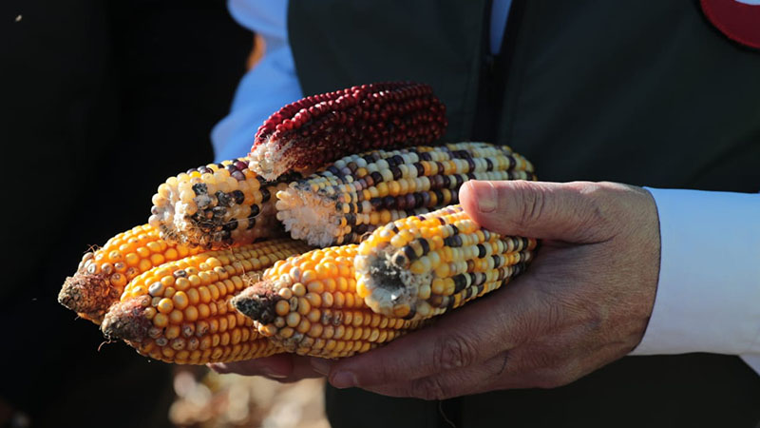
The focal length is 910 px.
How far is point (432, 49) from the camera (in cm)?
54.1
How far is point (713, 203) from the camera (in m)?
0.47
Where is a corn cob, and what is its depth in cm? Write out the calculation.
Location: (389, 188)
Opposite edges: (277, 217), (521, 156)
Span in the image = sqrt((521 - 277)^2 + (217 - 156)^2) = 252 px
Actual span ≈ 12.6 cm
Depth = focal length * actual span / span in the image = 910 * 12.6 / 252 = 45.5 cm
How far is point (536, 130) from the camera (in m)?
0.52
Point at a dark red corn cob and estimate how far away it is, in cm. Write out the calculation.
Location: (346, 126)
Opposite edges: (251, 150), (441, 103)
Span in the image = sqrt((441 - 251)^2 + (150 - 103)^2) = 196 px
Actual span ≈ 9.9 cm
Depth = focal length * actual span / span in the image = 910 * 9.9 / 196 = 46.0 cm
